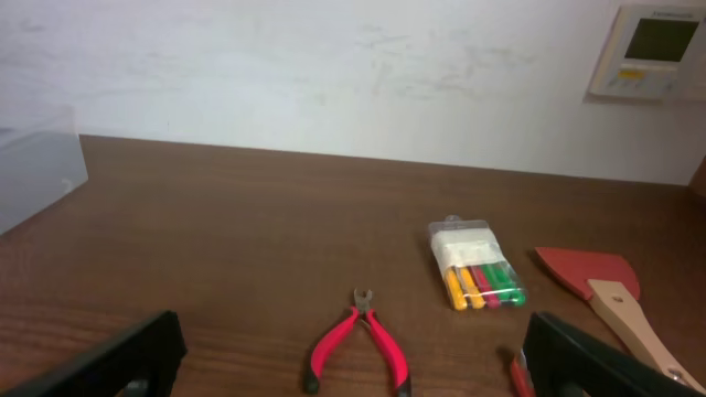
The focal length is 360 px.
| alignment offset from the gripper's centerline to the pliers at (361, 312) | Right by 0.9 cm and down by 14.7 cm. |
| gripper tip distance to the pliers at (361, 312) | 22.3 cm. |
